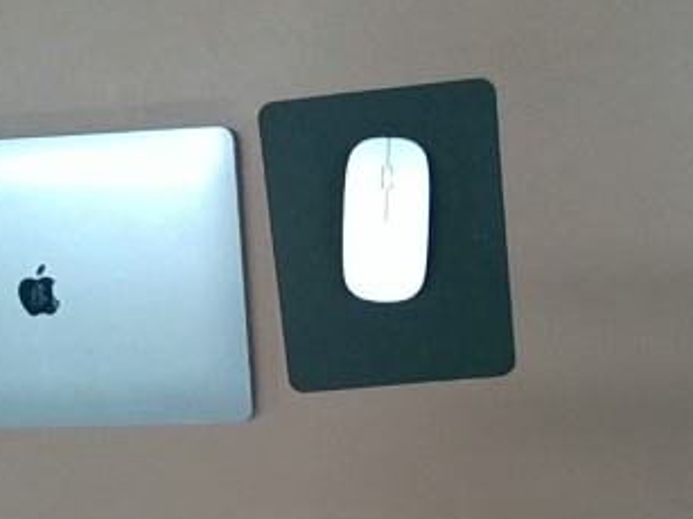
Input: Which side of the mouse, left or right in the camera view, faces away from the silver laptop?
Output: Right.
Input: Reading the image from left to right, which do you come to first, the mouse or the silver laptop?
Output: The silver laptop.
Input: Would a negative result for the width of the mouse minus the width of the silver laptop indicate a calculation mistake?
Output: No.
